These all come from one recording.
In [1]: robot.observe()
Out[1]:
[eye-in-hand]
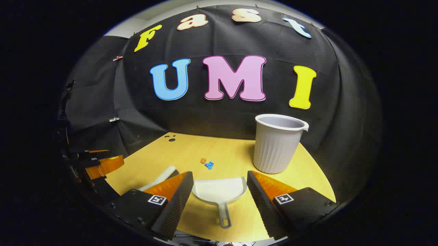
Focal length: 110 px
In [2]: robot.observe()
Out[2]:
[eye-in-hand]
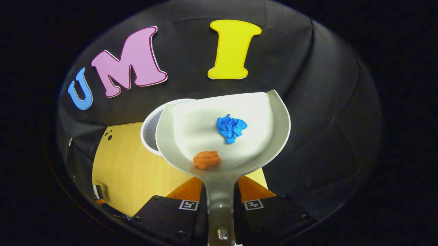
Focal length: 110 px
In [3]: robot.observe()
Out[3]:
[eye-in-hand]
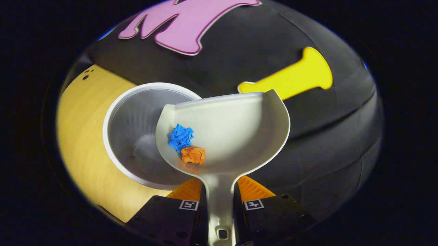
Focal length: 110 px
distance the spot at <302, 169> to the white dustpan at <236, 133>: 0.535 metres
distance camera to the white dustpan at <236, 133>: 0.160 metres
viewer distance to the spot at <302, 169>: 0.406 metres
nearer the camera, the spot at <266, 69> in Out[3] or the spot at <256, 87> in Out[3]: The spot at <266, 69> in Out[3]
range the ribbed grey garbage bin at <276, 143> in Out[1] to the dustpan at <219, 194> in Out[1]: 0.291 metres
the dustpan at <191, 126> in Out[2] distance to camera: 0.176 metres
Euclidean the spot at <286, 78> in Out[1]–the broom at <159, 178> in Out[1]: 0.856 metres
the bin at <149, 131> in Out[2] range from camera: 0.298 metres
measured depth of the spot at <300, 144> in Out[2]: 0.482 metres
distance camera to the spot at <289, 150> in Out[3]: 0.468 metres
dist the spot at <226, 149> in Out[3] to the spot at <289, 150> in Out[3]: 0.481 metres
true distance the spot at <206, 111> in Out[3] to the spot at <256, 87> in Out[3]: 0.215 metres
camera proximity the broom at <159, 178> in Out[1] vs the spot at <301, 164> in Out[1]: The broom at <159, 178> in Out[1]
